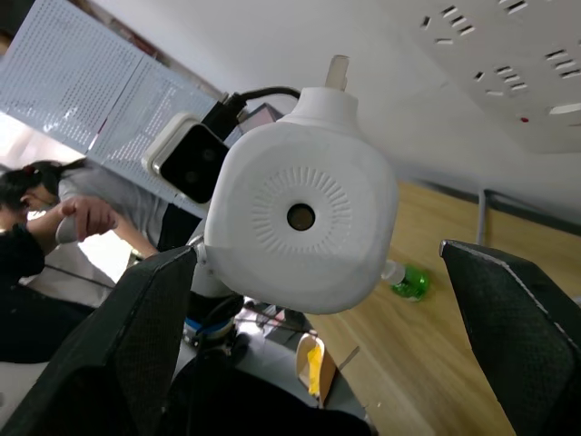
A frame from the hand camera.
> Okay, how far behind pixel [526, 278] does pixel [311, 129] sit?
1.3in
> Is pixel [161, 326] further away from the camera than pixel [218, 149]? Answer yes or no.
no
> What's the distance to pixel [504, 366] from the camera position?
2.9in
